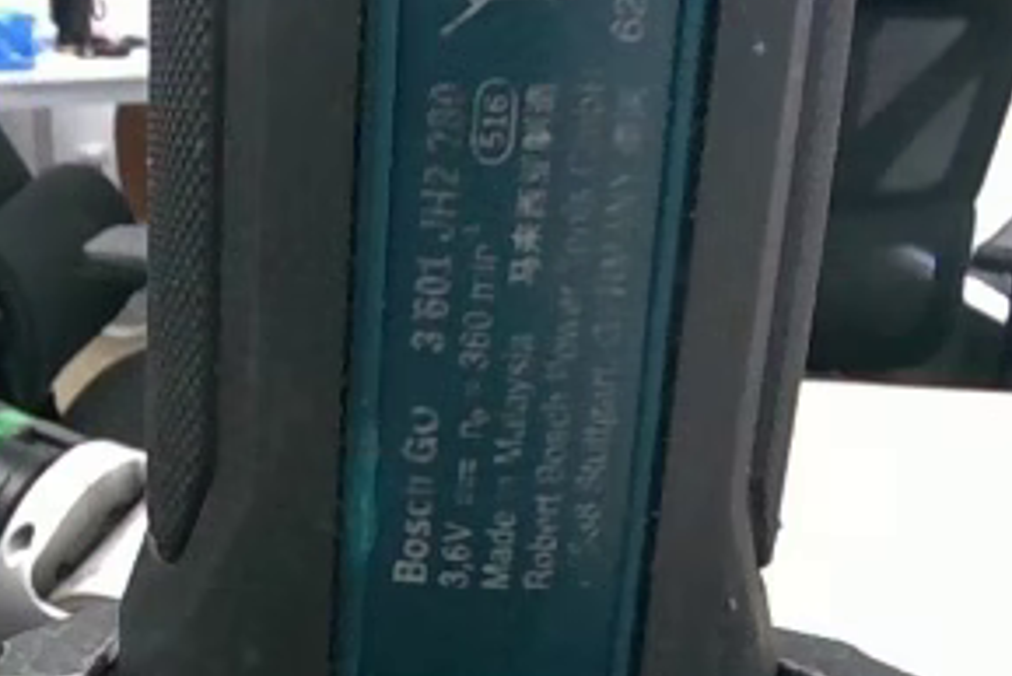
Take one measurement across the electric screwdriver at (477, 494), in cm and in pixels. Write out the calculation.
Physical span ≈ 3.1 cm
Edges: (152, 482), (771, 506)
Span in pixels = sqrt((771 - 152)^2 + (506 - 482)^2) = 619 px
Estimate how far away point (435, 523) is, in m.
0.066
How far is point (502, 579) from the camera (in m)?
0.066
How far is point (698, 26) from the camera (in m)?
0.061
